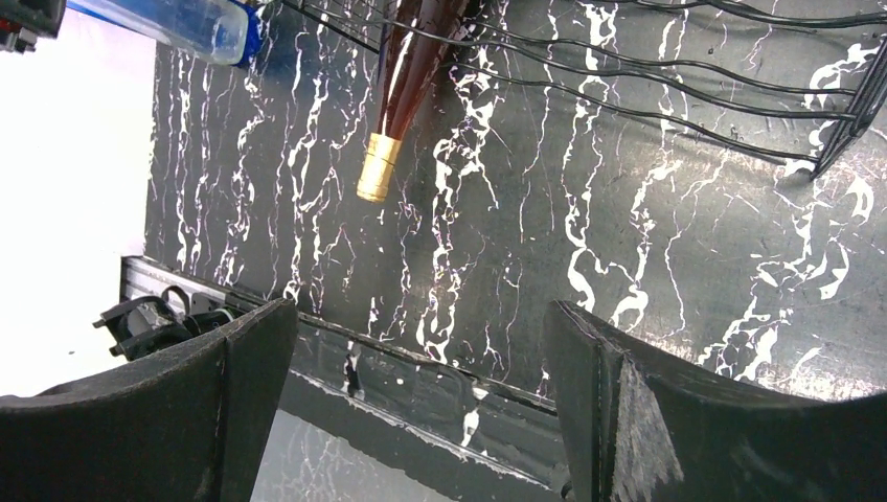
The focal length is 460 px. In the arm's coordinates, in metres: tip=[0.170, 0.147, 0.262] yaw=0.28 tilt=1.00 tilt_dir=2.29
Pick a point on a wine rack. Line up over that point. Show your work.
Wine rack: at (858, 105)
Going straight down, the gripper lands at: (606, 275)
Offset right in the picture ≈ 0.152 m
Offset up in the picture ≈ 0.108 m
Picture right, in the arm's axes = (cos(yaw), sin(yaw)) = (cos(0.28), sin(0.28)) = (0.961, 0.276)
Picture up, in the arm's axes = (-sin(yaw), cos(yaw)) = (-0.276, 0.961)
Move = offset right · picture right + offset up · picture up = 0.152 · (0.961, 0.276) + 0.108 · (-0.276, 0.961) = (0.116, 0.146) m
New position = tip + move = (0.170, 0.147) + (0.116, 0.146) = (0.286, 0.293) m
Length of the move = √(0.116² + 0.146²) = 0.186 m
Already lined up (within 0.02 m)? 0.186 ≥ 0.02, so no
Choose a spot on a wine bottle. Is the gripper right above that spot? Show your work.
Wine bottle: at (411, 52)
Going straight down, the gripper lands at: (606, 275)
Offset right in the picture ≈ -0.146 m
Offset up in the picture ≈ 0.190 m
Picture right, in the arm's axes = (cos(yaw), sin(yaw)) = (cos(0.28), sin(0.28)) = (0.961, 0.276)
Picture up, in the arm's axes = (-sin(yaw), cos(yaw)) = (-0.276, 0.961)
Move = offset right · picture right + offset up · picture up = -0.146 · (0.961, 0.276) + 0.190 · (-0.276, 0.961) = (-0.193, 0.142) m
New position = tip + move = (0.170, 0.147) + (-0.193, 0.142) = (-0.023, 0.289) m
Length of the move = √((-0.193)² + 0.142²) = 0.240 m
Lined up (within 0.02 m)? 0.240 ≥ 0.02, so no
